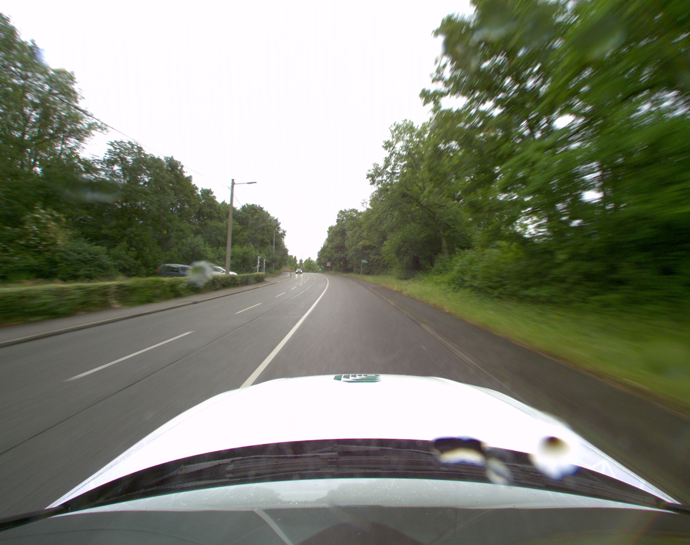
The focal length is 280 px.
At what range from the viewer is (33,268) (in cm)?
2124

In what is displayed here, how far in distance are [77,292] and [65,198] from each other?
991 inches

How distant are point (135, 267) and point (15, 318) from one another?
83.6 ft

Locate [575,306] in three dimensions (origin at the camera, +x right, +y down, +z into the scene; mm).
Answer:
(6459, 949, 7680)

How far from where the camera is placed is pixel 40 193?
91.5 ft

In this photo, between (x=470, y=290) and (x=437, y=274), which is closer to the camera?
(x=470, y=290)

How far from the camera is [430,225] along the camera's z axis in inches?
938

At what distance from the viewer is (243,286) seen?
76.8ft

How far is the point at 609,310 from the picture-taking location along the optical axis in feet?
21.9

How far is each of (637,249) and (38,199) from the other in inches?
1541

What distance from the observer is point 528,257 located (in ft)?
31.6

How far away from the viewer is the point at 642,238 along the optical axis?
633 cm

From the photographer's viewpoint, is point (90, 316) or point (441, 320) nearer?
point (441, 320)

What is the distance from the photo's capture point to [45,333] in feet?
22.7

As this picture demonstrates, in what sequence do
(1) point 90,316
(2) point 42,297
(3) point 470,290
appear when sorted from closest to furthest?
(2) point 42,297, (1) point 90,316, (3) point 470,290

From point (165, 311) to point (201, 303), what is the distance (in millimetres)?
2859

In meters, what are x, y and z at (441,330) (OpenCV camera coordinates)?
(2.20, 1.30, 6.31)

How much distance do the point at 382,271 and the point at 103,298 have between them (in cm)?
3637

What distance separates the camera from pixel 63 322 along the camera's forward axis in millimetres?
8103

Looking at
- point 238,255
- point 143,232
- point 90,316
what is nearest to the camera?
point 90,316

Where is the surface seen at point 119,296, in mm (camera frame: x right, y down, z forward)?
(-8857, 935, 11425)

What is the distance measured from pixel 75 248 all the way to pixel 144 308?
732 inches

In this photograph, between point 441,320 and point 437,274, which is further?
point 437,274
